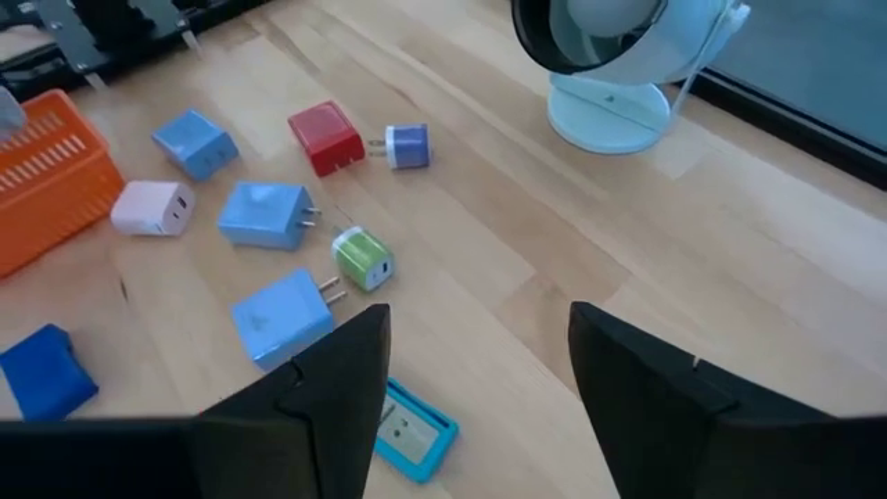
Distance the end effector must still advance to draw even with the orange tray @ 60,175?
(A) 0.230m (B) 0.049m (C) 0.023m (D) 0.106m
(A) 0.230m
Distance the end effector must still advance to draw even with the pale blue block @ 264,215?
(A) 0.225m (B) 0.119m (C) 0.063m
(A) 0.225m
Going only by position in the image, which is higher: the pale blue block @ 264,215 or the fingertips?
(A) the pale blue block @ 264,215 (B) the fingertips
(A) the pale blue block @ 264,215
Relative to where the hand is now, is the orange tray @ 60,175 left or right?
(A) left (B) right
(A) left
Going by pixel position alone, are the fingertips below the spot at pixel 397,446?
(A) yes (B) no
(B) no
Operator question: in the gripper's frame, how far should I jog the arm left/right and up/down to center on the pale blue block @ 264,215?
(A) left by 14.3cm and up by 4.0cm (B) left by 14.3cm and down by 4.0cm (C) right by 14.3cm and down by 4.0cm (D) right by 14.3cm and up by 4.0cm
(B) left by 14.3cm and down by 4.0cm
